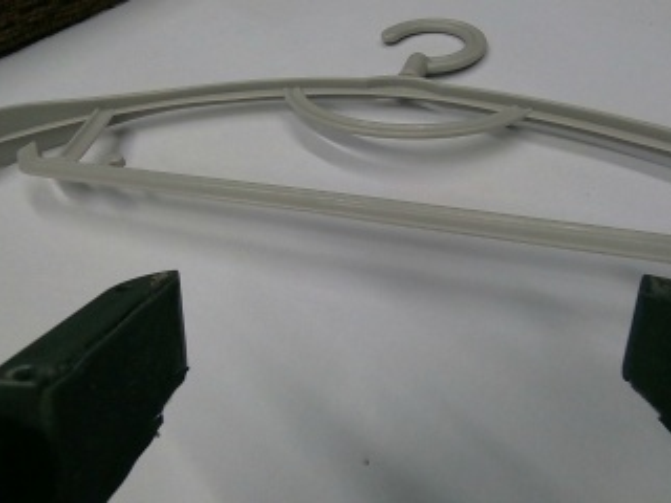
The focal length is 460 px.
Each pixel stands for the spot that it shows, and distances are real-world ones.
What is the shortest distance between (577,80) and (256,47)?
0.193m

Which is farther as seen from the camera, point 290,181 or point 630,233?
point 290,181

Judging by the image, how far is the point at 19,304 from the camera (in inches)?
7.53

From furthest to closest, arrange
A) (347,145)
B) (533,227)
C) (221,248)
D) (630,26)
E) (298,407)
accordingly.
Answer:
(630,26)
(347,145)
(221,248)
(533,227)
(298,407)

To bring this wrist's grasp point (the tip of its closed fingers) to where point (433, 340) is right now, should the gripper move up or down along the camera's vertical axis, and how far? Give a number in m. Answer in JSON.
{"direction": "down", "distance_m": 0.022}

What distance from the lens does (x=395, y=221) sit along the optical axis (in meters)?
0.184

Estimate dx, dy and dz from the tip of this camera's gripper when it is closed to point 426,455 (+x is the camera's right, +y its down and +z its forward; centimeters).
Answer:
(1.2, 5.0, 1.8)

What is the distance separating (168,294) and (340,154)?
151 millimetres

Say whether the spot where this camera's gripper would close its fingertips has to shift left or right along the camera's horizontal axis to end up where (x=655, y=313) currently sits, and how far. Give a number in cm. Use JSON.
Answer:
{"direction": "right", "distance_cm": 4.4}

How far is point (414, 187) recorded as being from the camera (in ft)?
0.647

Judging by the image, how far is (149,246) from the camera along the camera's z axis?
20.0 cm

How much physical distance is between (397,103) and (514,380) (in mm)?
154

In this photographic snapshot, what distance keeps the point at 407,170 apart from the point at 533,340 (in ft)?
0.308

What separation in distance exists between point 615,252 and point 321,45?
21.3 centimetres

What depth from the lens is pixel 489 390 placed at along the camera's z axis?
13.8 cm

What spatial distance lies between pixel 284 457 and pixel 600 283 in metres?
0.121

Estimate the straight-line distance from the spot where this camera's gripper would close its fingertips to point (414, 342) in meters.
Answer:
0.048

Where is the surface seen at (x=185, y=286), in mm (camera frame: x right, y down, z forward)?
(-59, 14, 183)

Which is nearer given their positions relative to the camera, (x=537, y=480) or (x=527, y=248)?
(x=537, y=480)

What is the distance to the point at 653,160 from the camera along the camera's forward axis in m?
0.187

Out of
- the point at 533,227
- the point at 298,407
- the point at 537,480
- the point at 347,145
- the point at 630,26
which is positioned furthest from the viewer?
the point at 630,26

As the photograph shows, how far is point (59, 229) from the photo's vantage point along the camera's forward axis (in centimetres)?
21.5

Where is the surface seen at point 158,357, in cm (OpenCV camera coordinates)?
(-3.0, 1.8, 7.8)

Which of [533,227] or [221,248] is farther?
[221,248]

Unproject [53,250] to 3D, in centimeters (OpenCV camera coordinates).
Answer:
(-12.5, -0.1, 20.7)

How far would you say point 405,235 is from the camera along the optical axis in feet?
0.596

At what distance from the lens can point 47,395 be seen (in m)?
0.056
